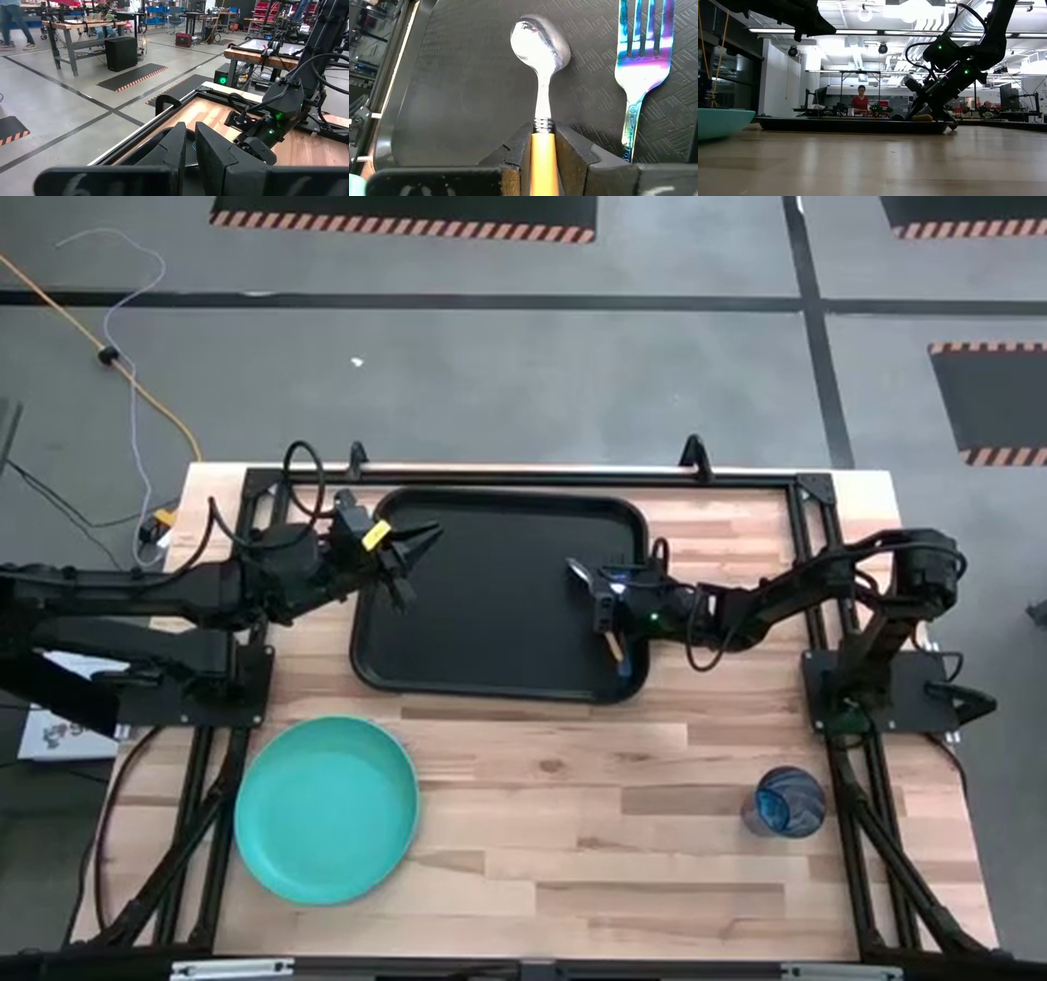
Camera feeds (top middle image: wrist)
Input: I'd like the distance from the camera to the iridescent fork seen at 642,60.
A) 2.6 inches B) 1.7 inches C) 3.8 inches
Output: C
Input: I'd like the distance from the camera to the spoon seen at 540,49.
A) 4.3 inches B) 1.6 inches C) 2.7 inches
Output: A
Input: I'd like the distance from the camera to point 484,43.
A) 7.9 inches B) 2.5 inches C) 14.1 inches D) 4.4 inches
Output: A
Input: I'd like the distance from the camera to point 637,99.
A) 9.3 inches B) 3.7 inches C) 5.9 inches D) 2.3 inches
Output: B
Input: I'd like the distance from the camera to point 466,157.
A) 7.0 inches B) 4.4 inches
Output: A
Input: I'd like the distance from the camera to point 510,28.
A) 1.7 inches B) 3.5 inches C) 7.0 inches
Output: C
